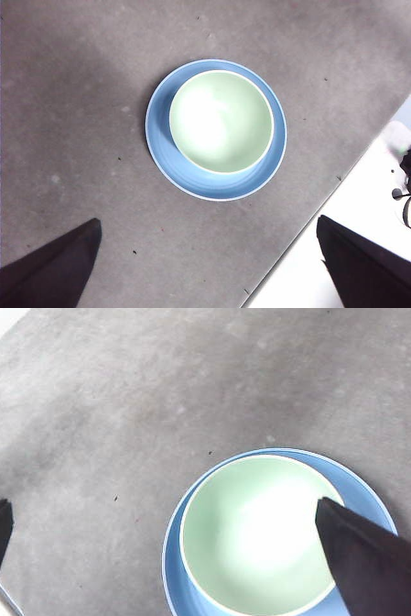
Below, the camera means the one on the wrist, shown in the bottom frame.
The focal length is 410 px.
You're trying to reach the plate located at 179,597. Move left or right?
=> Right.
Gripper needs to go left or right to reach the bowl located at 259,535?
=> Right.
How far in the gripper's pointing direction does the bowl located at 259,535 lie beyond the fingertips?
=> 21.3 cm.
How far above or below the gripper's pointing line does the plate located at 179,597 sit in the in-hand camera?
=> 21.3 cm down.
